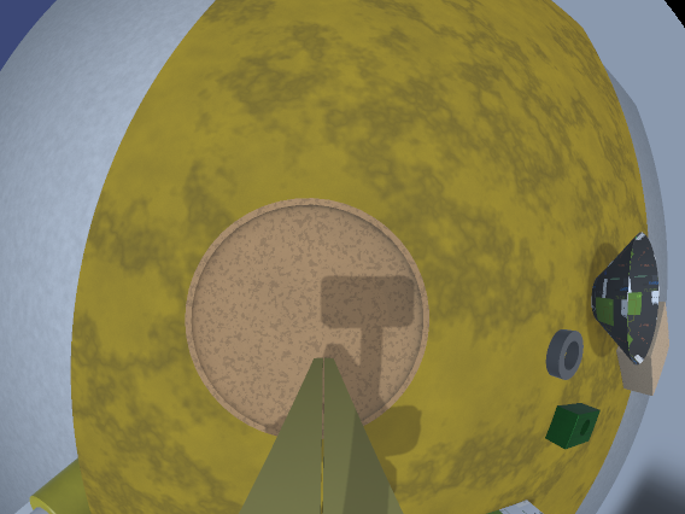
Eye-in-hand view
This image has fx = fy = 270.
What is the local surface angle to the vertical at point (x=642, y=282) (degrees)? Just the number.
32

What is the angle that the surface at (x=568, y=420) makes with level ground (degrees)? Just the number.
89

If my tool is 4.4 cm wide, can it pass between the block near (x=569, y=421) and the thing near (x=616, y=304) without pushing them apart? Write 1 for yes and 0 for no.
1

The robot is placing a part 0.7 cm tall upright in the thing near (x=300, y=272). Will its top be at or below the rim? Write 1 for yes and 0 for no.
1

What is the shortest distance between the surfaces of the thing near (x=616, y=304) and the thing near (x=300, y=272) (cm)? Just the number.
22.3

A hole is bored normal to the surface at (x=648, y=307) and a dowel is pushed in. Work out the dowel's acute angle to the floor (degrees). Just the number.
31

